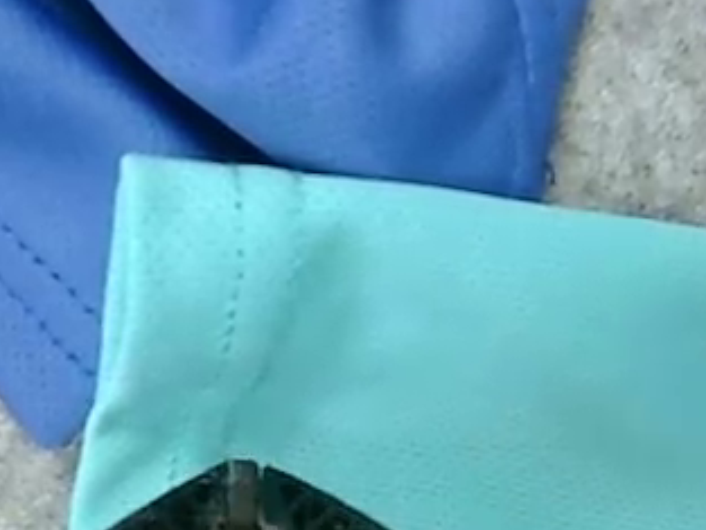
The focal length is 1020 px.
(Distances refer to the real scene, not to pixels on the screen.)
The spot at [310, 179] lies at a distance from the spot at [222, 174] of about 1.0 cm.
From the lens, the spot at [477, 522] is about 13.3 cm away.
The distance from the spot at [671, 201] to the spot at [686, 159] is 0.6 cm.
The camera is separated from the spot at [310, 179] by 11.2 cm.
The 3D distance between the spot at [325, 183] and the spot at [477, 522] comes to 5.1 cm.
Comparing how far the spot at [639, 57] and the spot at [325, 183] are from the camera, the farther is the spot at [639, 57].
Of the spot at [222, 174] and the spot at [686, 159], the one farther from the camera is the spot at [686, 159].
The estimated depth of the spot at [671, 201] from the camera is 14.4 cm.
